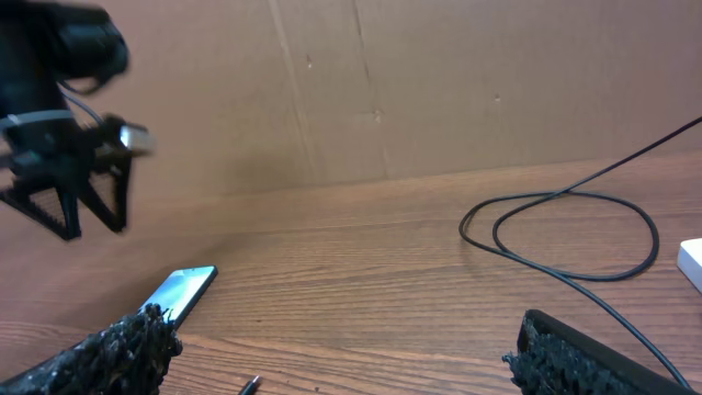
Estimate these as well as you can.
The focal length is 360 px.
| left or right from the fingertips to the phone at 179,292 | left |
| the phone at 179,292 ahead of fingertips along the gripper's axis | 0.292 metres |
